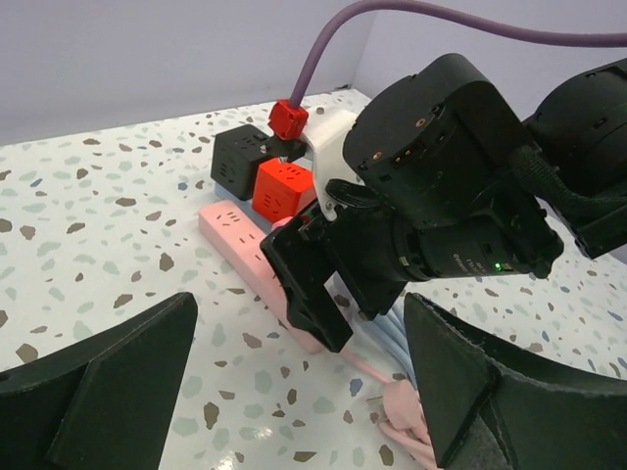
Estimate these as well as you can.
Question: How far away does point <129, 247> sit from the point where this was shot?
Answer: 39cm

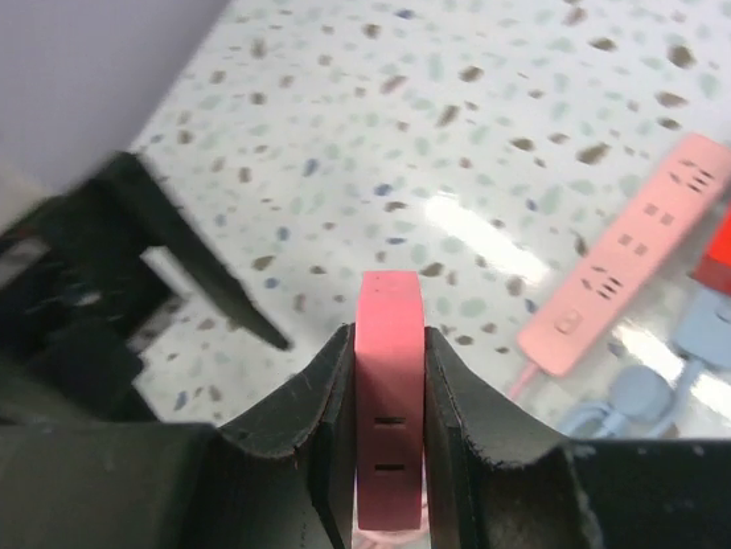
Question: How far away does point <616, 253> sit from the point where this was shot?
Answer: 36cm

